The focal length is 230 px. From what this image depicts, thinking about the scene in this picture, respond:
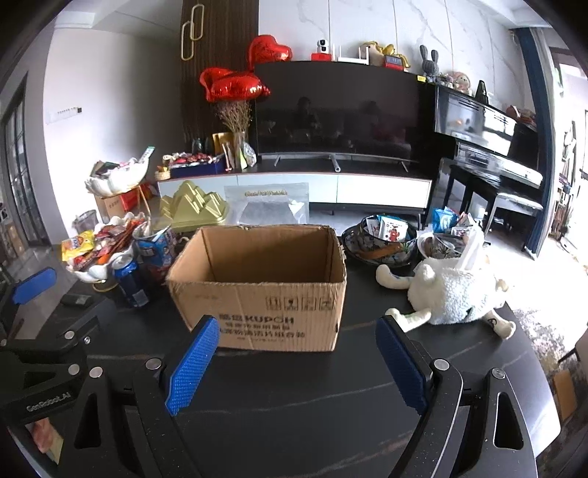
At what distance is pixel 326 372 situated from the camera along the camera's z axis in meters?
0.313

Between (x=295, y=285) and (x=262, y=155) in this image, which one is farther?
(x=262, y=155)

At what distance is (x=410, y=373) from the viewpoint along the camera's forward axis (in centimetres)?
7.3

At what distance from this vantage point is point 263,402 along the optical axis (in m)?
0.271

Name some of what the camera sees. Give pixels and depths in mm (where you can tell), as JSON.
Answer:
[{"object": "white shell bowl", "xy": [92, 270]}, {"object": "dark patterned bowl", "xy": [353, 243], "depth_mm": 573}, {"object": "open-topped cardboard box", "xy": [257, 294], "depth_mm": 261}, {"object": "white plush sheep", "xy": [456, 294], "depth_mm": 325}, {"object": "blue can", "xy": [129, 279], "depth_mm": 363}, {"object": "small black remote", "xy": [75, 300]}]

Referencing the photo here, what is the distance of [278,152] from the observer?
1557 mm

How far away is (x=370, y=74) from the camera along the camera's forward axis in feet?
3.772

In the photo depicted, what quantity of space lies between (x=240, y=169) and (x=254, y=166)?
10.9 centimetres

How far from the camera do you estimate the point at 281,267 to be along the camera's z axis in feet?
1.373

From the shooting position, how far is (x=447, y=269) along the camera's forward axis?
357 mm

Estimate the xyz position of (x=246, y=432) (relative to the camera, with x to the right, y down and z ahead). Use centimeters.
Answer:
(-6.8, 24.2, 23.1)

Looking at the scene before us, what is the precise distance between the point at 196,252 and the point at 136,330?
22.3cm

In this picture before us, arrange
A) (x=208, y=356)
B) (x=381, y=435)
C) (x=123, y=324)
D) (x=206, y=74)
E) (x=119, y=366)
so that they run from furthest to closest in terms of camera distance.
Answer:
(x=206, y=74) → (x=123, y=324) → (x=119, y=366) → (x=381, y=435) → (x=208, y=356)

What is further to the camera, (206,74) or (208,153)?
(208,153)

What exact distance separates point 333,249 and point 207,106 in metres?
1.724

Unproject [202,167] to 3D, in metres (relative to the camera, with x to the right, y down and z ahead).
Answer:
(-0.637, -0.574, 1.347)

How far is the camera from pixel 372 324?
1.266ft

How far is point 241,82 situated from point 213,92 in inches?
7.48
